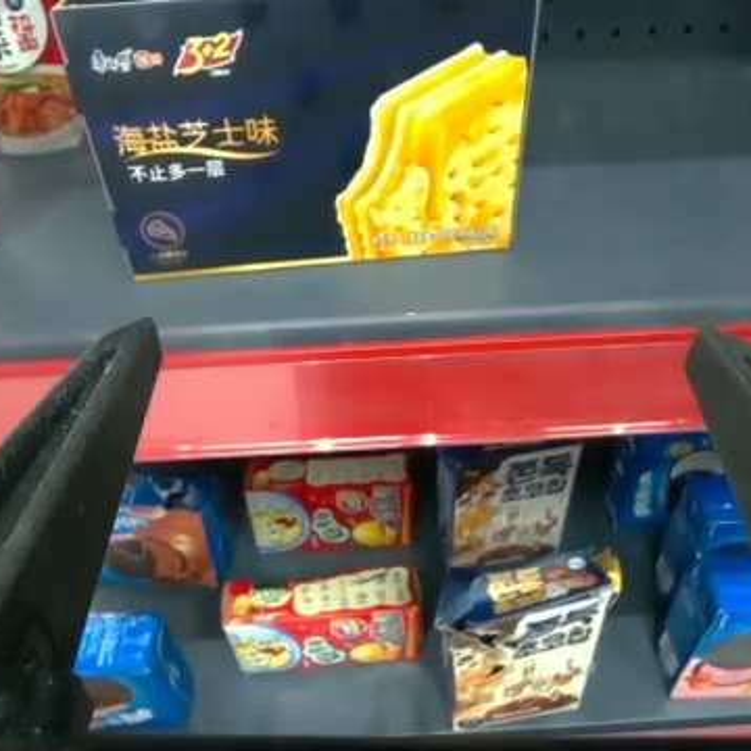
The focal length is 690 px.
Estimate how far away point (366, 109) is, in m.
0.23
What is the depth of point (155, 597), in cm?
57.4
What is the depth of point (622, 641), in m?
0.54
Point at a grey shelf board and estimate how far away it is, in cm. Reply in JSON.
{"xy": [747, 195], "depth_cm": 31.2}
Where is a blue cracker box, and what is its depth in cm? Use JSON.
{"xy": [307, 124], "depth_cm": 23.4}
